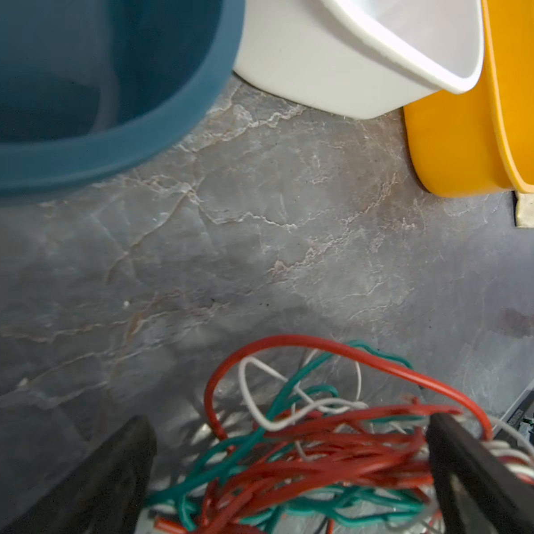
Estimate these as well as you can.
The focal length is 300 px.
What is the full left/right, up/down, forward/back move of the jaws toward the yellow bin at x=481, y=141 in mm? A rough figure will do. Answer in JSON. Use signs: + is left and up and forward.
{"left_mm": -128, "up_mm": 67, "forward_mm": 140}
